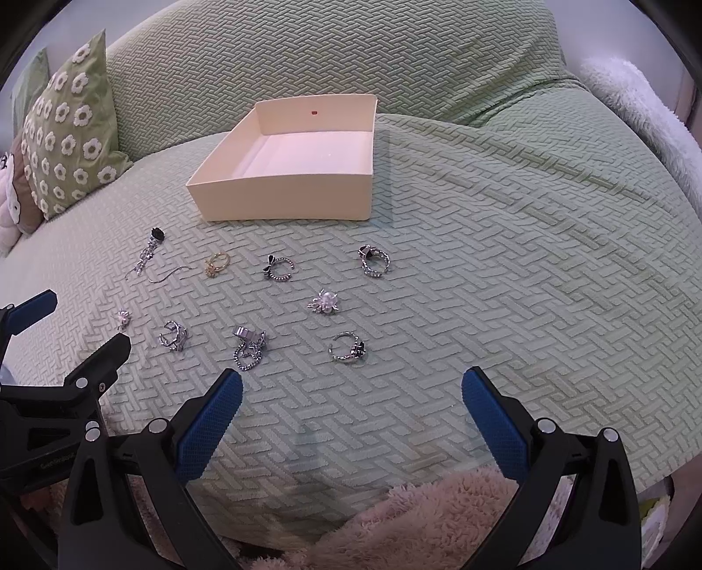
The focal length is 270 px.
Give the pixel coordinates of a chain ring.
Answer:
[249, 347]

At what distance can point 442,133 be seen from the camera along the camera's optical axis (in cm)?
28.6

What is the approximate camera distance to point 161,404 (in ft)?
0.50

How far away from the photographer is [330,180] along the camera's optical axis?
0.629ft

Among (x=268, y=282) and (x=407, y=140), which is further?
(x=407, y=140)

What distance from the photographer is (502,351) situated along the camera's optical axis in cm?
15.4

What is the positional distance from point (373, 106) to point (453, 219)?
0.20 m

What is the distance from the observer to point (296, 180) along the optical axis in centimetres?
19.4

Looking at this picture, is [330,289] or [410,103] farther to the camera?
[410,103]

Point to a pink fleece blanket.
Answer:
[421,522]

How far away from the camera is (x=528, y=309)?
0.535ft

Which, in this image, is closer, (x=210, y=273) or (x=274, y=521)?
(x=274, y=521)

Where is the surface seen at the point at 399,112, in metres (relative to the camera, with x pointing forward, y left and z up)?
(0.346, -0.080, 0.281)

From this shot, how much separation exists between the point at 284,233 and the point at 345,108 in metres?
0.21

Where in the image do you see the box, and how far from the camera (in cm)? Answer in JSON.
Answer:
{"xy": [285, 176], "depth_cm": 19.1}

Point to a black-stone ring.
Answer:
(349,347)

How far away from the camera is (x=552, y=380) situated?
134 mm

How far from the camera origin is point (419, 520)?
4.11 inches

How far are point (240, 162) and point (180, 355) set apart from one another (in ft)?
0.79

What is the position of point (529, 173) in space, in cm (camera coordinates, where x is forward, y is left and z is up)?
(21.9, -19.5, 12.9)

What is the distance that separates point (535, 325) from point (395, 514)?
0.498ft
